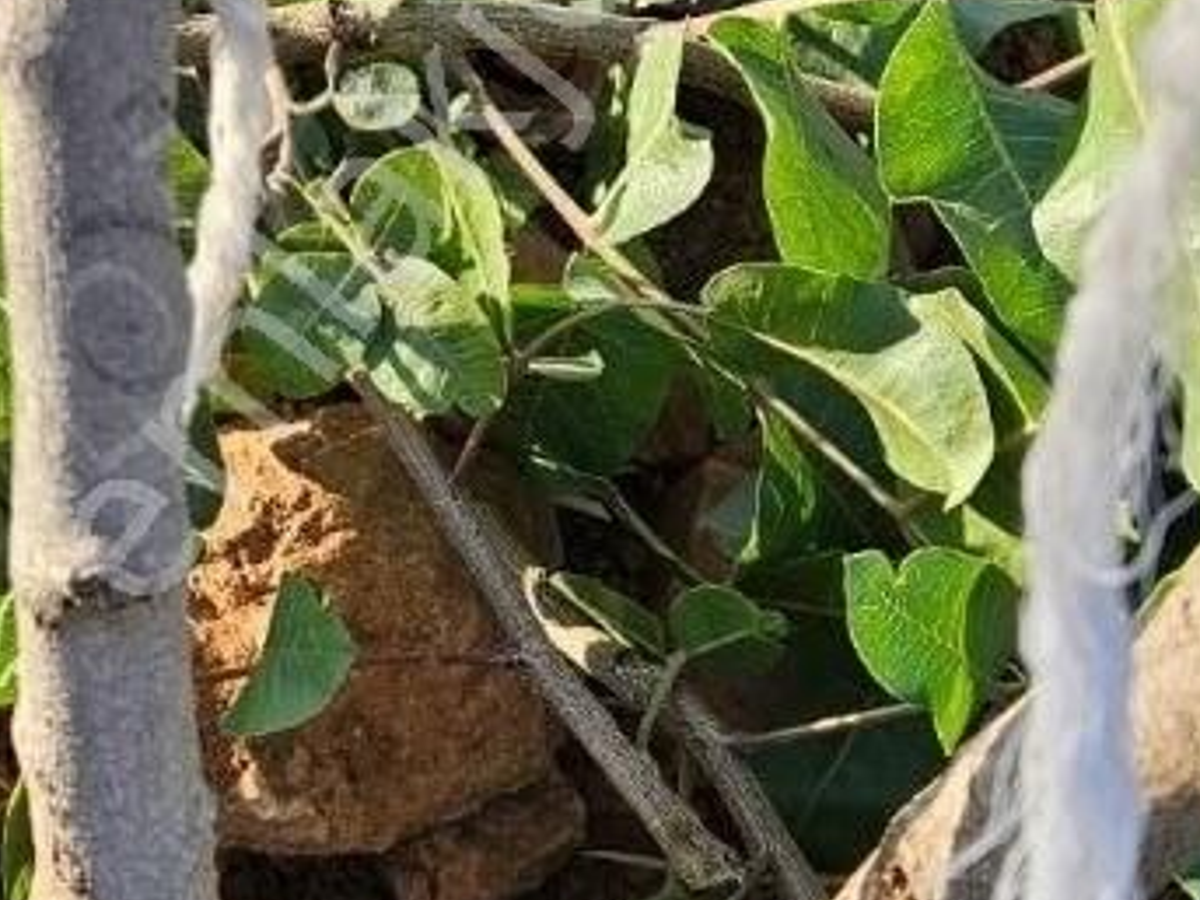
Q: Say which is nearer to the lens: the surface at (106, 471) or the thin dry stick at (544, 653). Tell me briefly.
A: the surface at (106, 471)
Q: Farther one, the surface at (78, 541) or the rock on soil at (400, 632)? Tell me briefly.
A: the rock on soil at (400, 632)
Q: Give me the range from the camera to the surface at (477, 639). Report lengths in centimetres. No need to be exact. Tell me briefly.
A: Roughly 74 centimetres from the viewpoint.
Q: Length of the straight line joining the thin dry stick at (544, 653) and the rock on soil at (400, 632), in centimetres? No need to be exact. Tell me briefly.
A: Around 3 centimetres, point to point.
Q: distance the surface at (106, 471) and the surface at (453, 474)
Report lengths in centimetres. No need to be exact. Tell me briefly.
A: Looks like 21 centimetres.
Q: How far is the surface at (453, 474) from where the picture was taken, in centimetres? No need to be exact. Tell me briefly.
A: Maybe 75 centimetres.
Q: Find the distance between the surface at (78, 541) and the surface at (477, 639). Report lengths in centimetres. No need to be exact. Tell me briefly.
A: Approximately 19 centimetres.
